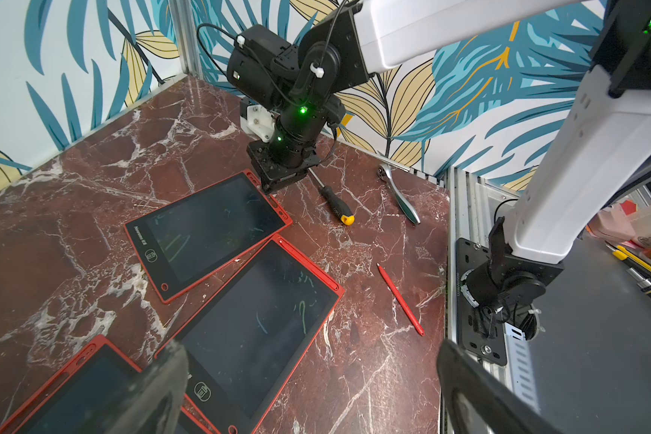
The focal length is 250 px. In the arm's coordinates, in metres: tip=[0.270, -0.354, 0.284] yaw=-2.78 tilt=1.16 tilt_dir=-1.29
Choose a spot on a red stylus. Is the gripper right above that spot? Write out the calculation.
Red stylus: pixel (395, 292)
Going straight down, the gripper lands at: (268, 403)
Offset right in the image ≈ 0.191 m
Offset up in the image ≈ 0.140 m
Image right, in the arm's axes = (cos(yaw), sin(yaw)) = (cos(-2.78), sin(-2.78)) = (-0.935, -0.354)
Image up, in the arm's axes = (-sin(yaw), cos(yaw)) = (0.354, -0.935)
Move = offset right × image right + offset up × image up = 0.191 × (-0.935, -0.354) + 0.140 × (0.354, -0.935) = (-0.129, -0.199) m
Target = tip + move = (0.270, -0.354) + (-0.129, -0.199) = (0.141, -0.553) m
Length of the move = √((-0.129)² + (-0.199)²) = 0.237 m
Lined up (within 0.02 m)? 0.237 ≥ 0.02, so no
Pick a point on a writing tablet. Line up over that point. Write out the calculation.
Writing tablet: pixel (190, 236)
Going straight down, the gripper lands at: (268, 403)
Offset right in the image ≈ -0.145 m
Offset up in the image ≈ 0.200 m
Image right, in the arm's axes = (cos(yaw), sin(yaw)) = (cos(-2.78), sin(-2.78)) = (-0.935, -0.354)
Image up, in the arm's axes = (-sin(yaw), cos(yaw)) = (0.354, -0.935)
Move = offset right × image right + offset up × image up = -0.145 × (-0.935, -0.354) + 0.200 × (0.354, -0.935) = (0.206, -0.136) m
Target = tip + move = (0.270, -0.354) + (0.206, -0.136) = (0.476, -0.490) m
Length of the move = √(0.206² + (-0.136)²) = 0.247 m
Lined up already (within 0.02 m)? 0.247 ≥ 0.02, so no
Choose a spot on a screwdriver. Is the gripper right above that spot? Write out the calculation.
Screwdriver: pixel (340, 210)
Going straight down, the gripper lands at: (268, 403)
Offset right in the image ≈ 0.101 m
Offset up in the image ≈ 0.270 m
Image right, in the arm's axes = (cos(yaw), sin(yaw)) = (cos(-2.78), sin(-2.78)) = (-0.935, -0.354)
Image up, in the arm's axes = (-sin(yaw), cos(yaw)) = (0.354, -0.935)
Move = offset right × image right + offset up × image up = 0.101 × (-0.935, -0.354) + 0.270 × (0.354, -0.935) = (0.001, -0.288) m
Target = tip + move = (0.270, -0.354) + (0.001, -0.288) = (0.271, -0.642) m
Length of the move = √(0.001² + (-0.288)²) = 0.288 m
Lined up (within 0.02 m)? 0.288 ≥ 0.02, so no
